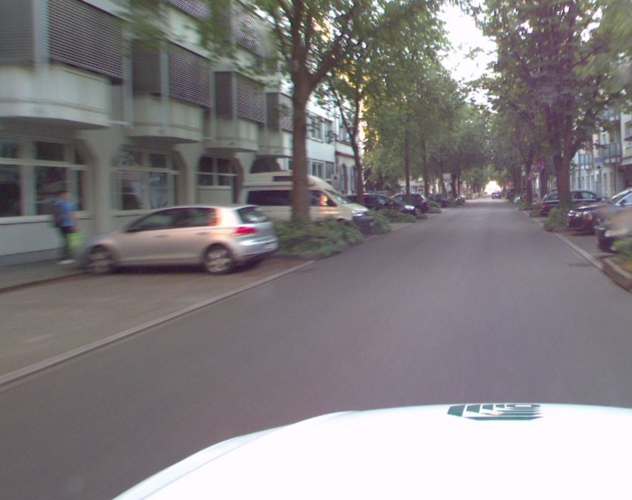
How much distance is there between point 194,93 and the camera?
20.7m

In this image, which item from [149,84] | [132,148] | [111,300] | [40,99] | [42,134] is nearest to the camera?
[111,300]

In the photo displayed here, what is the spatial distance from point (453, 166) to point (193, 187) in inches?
2126

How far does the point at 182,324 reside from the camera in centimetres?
843

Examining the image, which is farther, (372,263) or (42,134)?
(42,134)

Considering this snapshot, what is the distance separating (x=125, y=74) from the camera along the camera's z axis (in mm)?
17043

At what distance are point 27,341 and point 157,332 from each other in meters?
1.34

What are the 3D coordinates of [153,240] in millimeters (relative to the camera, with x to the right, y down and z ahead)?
(-3151, -273, 13533)

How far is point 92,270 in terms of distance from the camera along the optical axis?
14.0m

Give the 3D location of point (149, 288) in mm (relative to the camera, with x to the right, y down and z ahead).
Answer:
(-2763, 618, 11714)

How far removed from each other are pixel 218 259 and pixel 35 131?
634 cm

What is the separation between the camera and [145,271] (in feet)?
47.4

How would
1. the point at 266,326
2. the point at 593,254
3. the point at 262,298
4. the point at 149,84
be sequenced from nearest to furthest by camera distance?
the point at 266,326
the point at 262,298
the point at 593,254
the point at 149,84

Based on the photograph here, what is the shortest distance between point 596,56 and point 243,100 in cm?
1723

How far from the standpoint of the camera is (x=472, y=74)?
29.8 m

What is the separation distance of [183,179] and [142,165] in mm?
2207

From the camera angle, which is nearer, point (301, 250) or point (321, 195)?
point (301, 250)

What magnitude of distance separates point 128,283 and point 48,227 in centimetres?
562

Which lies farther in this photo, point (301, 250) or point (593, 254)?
point (301, 250)

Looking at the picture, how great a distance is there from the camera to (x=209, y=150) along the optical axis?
2428cm

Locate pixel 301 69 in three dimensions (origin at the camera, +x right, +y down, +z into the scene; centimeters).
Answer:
(-31, -498, 1628)

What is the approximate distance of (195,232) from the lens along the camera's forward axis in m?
13.3

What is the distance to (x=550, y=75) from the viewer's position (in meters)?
17.5
